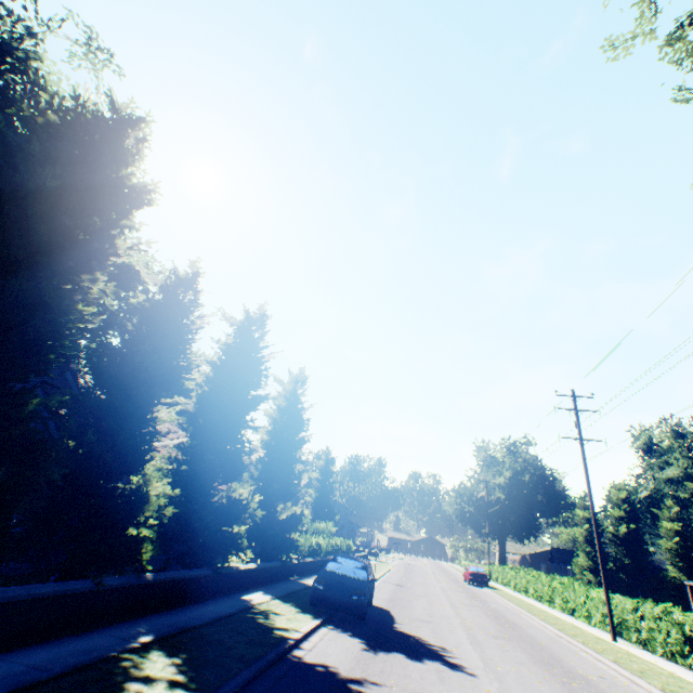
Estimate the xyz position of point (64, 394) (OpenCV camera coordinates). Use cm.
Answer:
(-1005, 172, 1235)

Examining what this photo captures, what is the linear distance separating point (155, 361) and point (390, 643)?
9841 millimetres

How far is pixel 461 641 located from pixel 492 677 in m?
3.27

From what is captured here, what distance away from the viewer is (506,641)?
12.0 m

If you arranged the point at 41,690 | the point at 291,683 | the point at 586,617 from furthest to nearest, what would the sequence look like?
the point at 586,617
the point at 291,683
the point at 41,690

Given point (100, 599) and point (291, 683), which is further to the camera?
point (100, 599)

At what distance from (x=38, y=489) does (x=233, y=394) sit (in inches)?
297

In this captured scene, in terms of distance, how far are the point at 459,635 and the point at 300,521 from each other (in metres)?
8.21

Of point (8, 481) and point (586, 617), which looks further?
point (586, 617)

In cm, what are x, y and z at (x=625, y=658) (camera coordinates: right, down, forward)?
(966, 1083, 1201)

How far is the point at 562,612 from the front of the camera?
74.8 feet

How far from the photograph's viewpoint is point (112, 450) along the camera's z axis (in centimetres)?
805

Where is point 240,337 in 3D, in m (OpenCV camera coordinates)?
(-4.17, -0.36, 13.68)

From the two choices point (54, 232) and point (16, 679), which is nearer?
point (16, 679)

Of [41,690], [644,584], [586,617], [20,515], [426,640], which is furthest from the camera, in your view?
[644,584]

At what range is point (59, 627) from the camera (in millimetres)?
6105

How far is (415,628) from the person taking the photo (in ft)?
37.9

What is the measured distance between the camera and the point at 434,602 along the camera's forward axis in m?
18.0

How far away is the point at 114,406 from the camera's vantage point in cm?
884

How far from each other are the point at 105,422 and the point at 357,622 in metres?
9.77

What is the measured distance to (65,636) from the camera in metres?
6.04

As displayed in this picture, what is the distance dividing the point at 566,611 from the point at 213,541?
2479 cm

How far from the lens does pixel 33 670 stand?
187 inches
